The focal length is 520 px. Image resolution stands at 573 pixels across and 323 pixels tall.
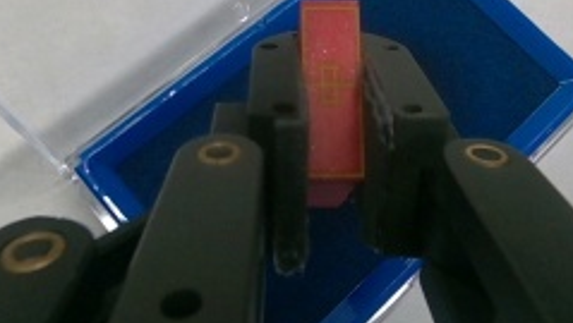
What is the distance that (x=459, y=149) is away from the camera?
8.1cm

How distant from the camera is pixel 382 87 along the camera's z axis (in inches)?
3.64

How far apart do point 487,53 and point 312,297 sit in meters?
0.089

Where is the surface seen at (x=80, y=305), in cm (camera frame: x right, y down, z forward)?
(-2.4, 1.7, 6.1)

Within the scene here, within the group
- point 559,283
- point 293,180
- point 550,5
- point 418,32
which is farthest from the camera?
point 550,5

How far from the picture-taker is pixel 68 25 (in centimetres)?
16.5

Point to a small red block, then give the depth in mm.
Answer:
(332, 111), 102 mm

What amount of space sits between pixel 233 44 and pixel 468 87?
71 millimetres

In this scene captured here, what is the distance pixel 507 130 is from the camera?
0.496 feet

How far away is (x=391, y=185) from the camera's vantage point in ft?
0.286

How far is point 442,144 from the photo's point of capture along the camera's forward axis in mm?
85

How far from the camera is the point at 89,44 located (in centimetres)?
16.4

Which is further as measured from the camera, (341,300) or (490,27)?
(490,27)

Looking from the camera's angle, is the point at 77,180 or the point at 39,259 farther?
the point at 77,180

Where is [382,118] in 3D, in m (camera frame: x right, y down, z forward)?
(0.017, -0.008, 0.089)

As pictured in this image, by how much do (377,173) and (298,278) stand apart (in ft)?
0.183

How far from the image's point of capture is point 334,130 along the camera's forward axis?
10.2 cm

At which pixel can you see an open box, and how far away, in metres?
(485,61), 0.156 metres
